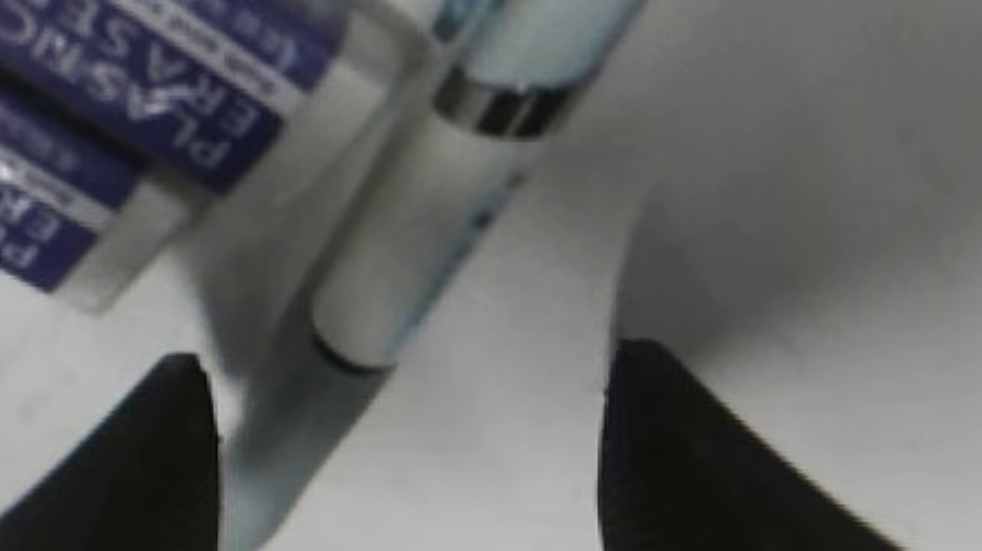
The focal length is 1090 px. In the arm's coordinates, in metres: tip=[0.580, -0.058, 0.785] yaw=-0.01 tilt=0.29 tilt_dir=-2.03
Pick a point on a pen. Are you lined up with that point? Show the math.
Pen: at (574, 7)
Where the gripper would land: (416, 395)
Offset right in the image ≈ 0.012 m
Offset up in the image ≈ 0.050 m
Image right, in the arm's axes = (cos(yaw), sin(yaw)) = (cos(-0.01), sin(-0.01)) = (1.000, -0.010)
Image up, in the arm's axes = (-sin(yaw), cos(yaw)) = (0.010, 1.000)
Move = offset right * image right + offset up * image up = 0.012 * (1.000, -0.010) + 0.050 * (0.010, 1.000) = (0.013, 0.050) m
Target = tip + move = (0.580, -0.058) + (0.013, 0.050) = (0.593, -0.008) m
Length of the move = sqrt(0.013^2 + 0.050^2) = 0.052 m
Lined up (within 0.02 m)? 0.052 >= 0.02, so no
